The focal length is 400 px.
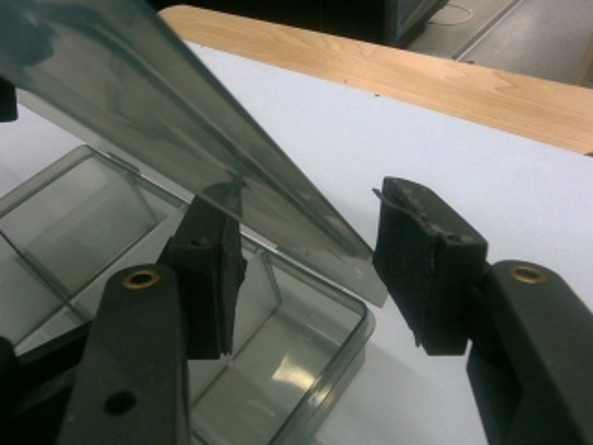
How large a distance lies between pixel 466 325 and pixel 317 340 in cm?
10.9

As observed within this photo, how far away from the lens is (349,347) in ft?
0.427

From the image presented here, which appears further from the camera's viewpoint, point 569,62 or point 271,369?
point 569,62

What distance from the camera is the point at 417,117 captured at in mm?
269

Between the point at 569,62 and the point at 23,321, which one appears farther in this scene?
the point at 569,62

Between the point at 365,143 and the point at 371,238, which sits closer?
the point at 371,238

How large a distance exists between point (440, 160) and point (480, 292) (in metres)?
0.182

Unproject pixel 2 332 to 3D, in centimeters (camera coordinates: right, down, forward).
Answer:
(-14.3, 5.4, 18.9)

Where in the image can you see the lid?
(149, 84)

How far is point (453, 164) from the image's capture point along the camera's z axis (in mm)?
236

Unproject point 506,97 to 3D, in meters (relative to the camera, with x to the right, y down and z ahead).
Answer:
(0.157, -0.093, 0.305)

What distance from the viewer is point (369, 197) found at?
9.00 inches

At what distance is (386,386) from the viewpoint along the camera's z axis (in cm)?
16.0

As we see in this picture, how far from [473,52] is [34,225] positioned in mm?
1593

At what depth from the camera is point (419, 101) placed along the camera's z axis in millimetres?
320

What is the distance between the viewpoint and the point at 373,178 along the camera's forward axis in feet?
0.779

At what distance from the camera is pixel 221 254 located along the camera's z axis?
0.079m

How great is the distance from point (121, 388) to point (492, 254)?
0.183 metres
